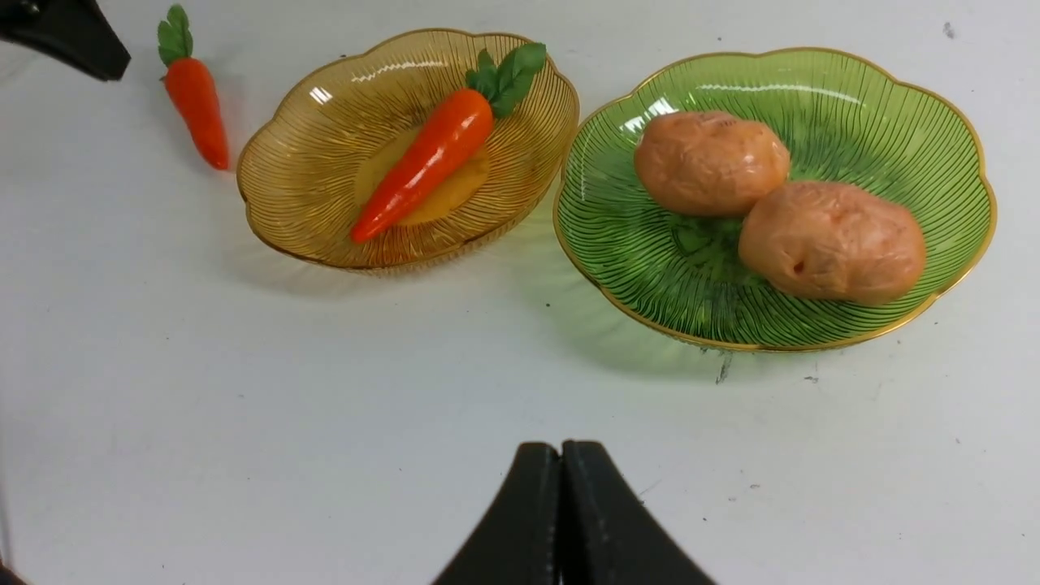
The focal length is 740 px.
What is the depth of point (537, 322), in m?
0.46
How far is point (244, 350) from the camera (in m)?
0.49
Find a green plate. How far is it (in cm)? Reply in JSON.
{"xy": [872, 132], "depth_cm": 48.0}
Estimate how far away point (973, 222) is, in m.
0.41
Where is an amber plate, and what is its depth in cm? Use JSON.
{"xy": [352, 112], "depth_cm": 55.5}
